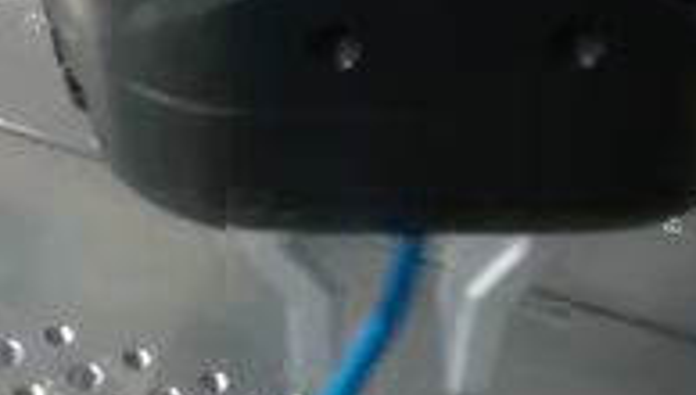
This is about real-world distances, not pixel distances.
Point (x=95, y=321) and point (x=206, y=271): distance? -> ~4 cm.
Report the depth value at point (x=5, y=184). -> ~30 cm.
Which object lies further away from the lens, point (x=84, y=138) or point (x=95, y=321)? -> Point (x=84, y=138).
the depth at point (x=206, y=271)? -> ~30 cm.
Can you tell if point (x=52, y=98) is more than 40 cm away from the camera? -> No.
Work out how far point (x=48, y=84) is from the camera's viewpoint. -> ~34 cm.
